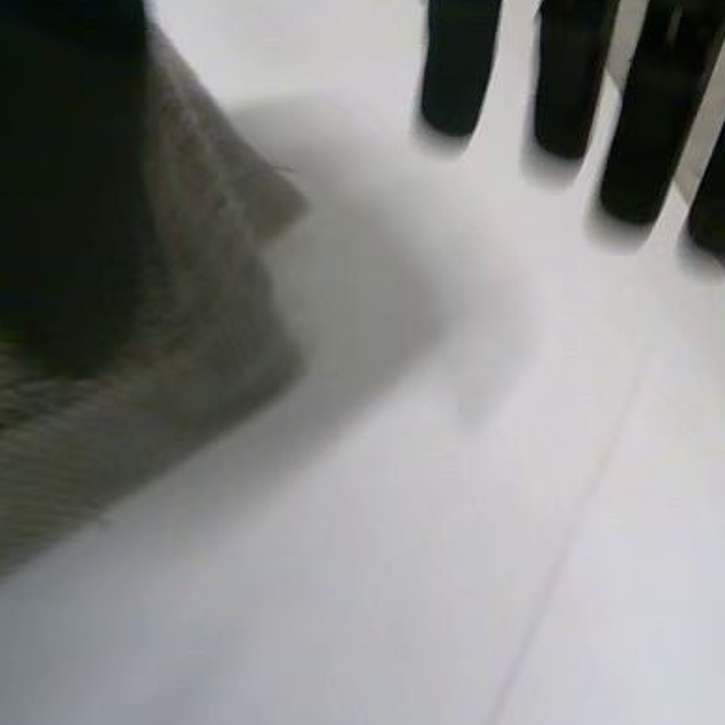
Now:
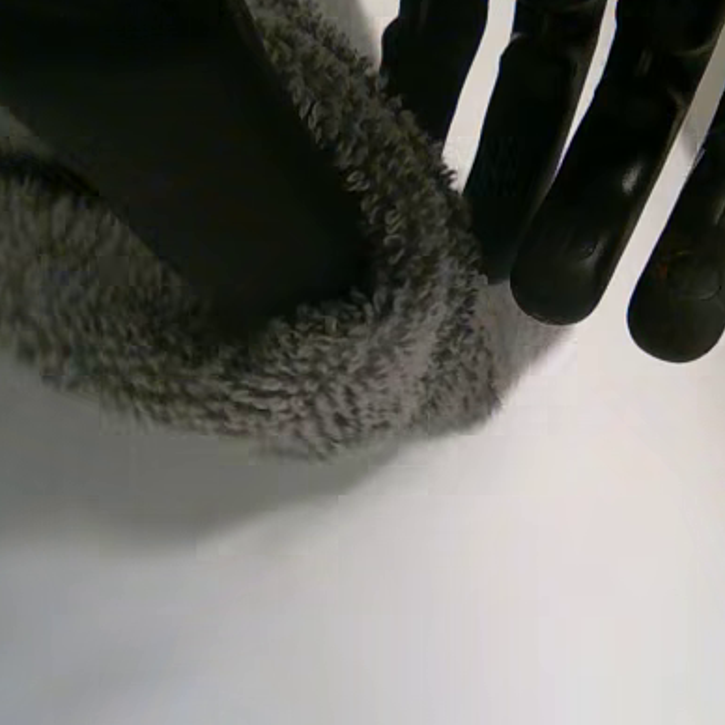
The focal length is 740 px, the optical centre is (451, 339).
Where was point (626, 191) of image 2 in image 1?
moved
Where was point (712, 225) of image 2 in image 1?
moved
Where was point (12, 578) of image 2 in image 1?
out of view
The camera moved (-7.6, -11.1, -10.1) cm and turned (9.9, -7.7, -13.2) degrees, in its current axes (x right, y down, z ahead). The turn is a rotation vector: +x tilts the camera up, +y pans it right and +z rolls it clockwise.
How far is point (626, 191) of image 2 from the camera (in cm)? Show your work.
Same point in image 1: it moved, so can't triangulate
Depth ~ 13.1 cm
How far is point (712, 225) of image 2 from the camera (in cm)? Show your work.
Same point in image 1: it moved, so can't triangulate
Depth ~ 12.0 cm
